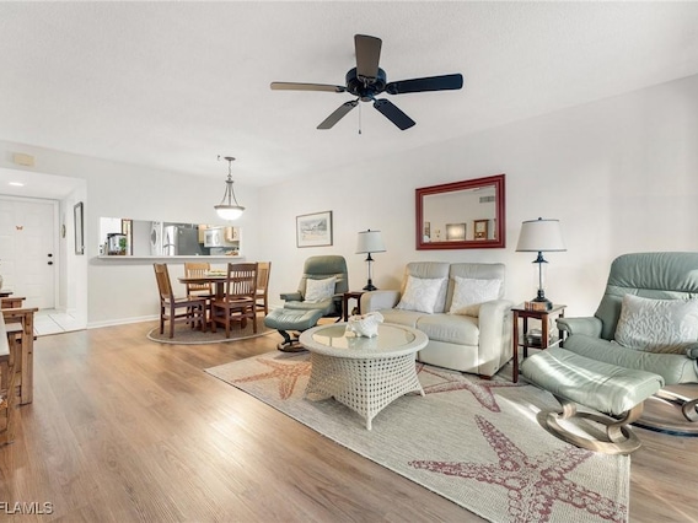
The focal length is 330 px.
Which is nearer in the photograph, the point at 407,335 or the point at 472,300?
the point at 407,335

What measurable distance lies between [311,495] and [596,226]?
10.6 ft

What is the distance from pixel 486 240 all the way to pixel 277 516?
10.7ft

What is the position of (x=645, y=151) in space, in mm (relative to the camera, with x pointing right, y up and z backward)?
(2581, 954, -2788)

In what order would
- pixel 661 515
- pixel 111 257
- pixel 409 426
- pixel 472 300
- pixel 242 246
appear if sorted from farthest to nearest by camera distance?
pixel 242 246 > pixel 111 257 > pixel 472 300 > pixel 409 426 > pixel 661 515

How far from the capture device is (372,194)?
4.92 meters

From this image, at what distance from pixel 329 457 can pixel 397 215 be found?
339cm

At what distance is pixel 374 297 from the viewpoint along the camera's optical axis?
369 centimetres

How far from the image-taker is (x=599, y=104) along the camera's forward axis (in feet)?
9.88

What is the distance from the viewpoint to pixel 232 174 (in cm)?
596

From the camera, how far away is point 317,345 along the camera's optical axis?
90.3 inches

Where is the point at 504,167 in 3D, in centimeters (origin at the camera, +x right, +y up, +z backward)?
(172, 104, -361)

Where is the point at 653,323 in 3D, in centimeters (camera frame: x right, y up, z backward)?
(209, -43, -220)

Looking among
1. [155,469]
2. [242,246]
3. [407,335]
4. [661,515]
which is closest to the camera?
[661,515]

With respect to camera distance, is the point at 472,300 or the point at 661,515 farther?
the point at 472,300

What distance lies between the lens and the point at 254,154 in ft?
15.5

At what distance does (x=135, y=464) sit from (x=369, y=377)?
1.31 metres

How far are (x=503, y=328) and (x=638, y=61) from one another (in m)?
2.29

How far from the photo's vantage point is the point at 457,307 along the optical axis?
3301 millimetres

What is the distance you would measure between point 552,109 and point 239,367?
3980 mm

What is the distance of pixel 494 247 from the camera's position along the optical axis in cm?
369

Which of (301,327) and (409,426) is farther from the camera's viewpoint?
(301,327)

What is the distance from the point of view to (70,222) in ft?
20.8
